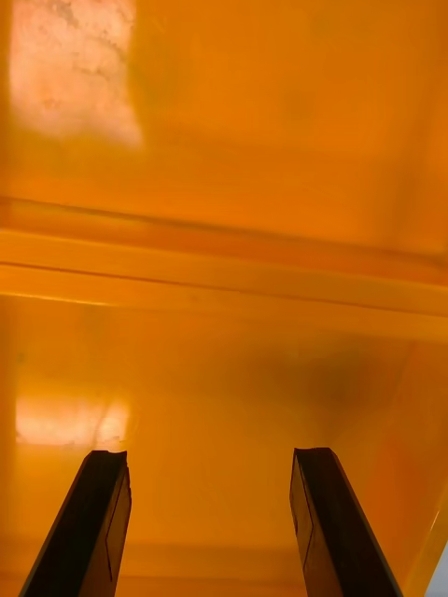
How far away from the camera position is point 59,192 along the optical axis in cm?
21.6

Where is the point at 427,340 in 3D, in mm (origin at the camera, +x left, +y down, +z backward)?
(-108, 26, -186)

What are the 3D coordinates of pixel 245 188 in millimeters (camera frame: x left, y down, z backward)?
(-19, -61, -221)

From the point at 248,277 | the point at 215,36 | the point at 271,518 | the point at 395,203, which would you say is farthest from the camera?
the point at 271,518

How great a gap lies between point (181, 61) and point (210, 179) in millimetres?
65

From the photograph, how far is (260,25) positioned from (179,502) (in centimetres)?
33.1

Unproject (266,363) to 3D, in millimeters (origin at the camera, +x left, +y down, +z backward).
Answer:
(-36, 52, -258)

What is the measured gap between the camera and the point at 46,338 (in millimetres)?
242

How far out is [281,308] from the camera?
17.6 centimetres

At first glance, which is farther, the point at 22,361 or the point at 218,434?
the point at 218,434

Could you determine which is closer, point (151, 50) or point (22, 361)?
point (151, 50)

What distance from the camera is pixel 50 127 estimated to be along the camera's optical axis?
0.672 ft

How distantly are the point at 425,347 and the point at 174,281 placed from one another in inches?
7.45

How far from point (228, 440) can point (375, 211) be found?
192 mm

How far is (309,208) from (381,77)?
8.2cm

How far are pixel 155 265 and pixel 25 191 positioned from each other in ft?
0.35

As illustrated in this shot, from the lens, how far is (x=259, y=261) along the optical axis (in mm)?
170

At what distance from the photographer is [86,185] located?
0.707 ft

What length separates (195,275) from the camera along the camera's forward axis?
0.17m

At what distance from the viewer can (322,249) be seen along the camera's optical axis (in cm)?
23.4

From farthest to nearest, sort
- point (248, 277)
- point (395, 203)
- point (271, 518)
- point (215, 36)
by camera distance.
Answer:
1. point (271, 518)
2. point (395, 203)
3. point (215, 36)
4. point (248, 277)

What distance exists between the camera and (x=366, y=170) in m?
0.22

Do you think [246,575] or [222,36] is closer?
[222,36]
